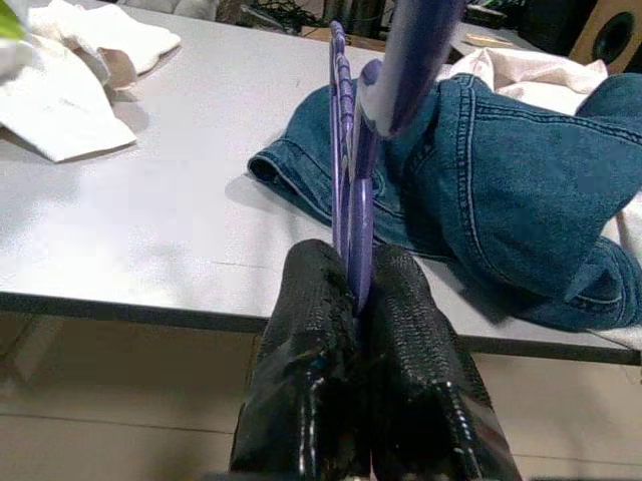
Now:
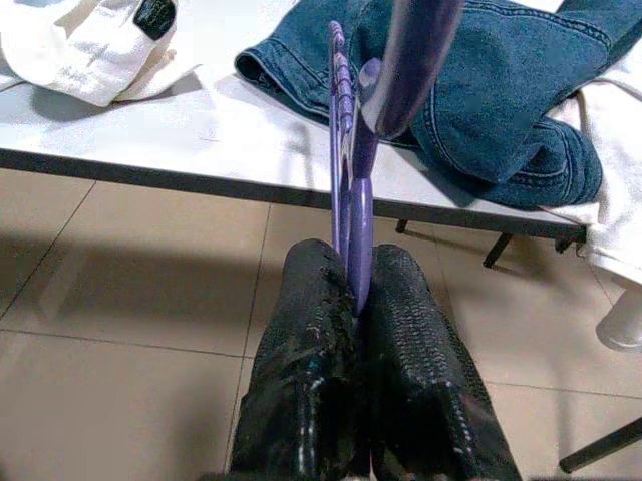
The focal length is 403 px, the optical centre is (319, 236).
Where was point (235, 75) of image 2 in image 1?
[247, 175]
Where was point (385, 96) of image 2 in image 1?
on the gripper
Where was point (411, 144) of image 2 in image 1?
[446, 256]
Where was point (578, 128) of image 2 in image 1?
[620, 245]
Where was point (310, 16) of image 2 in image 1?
[323, 111]
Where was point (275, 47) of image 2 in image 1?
[291, 150]
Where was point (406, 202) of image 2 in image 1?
hidden
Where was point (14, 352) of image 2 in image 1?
out of view
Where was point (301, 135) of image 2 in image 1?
hidden
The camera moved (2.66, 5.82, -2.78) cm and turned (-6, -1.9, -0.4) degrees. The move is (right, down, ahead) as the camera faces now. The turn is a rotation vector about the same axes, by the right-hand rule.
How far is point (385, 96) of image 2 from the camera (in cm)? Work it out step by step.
Match in image 1: it moves with the camera, so can't triangulate
Depth ≈ 5.3 cm
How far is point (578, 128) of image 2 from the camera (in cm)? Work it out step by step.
Match in image 1: (620, 245)
Lens distortion: small
With the camera's turn undone = (620, 245) rotated by (6, 1.9, 0.4) degrees = (642, 205)
Disparity in y = 205 - 128 = 77 px
Pixels from centre = 205 - 236 = -31 px
Depth = (focal length × move down - pixels from centre × move ahead) / disparity = (403 × 5.82 - (-31) × (-2.78)) / 77 = (2345.46 - 86.18) / 77 = 2259.28 / 77 = 29.3 cm
